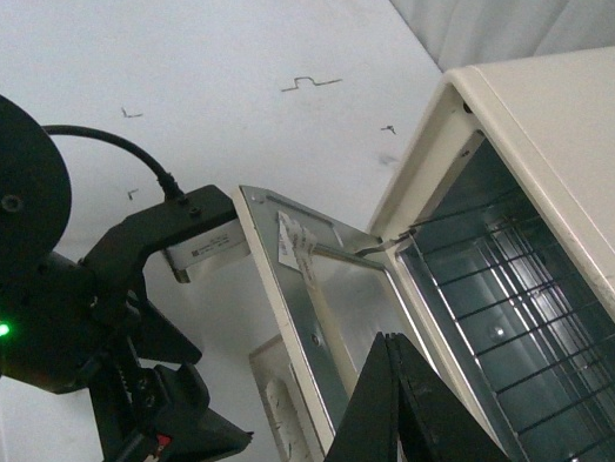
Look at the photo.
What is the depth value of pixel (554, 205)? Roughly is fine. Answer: 19 centimeters.
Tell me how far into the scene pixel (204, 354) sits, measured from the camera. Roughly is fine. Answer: 34 centimeters.
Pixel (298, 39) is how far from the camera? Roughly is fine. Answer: 53 centimeters.
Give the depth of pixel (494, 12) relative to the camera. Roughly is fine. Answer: 44 centimeters.
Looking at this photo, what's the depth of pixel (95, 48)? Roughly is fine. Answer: 48 centimeters.
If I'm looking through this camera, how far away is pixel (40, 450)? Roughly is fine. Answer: 30 centimeters.
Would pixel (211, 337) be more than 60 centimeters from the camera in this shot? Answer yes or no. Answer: No.
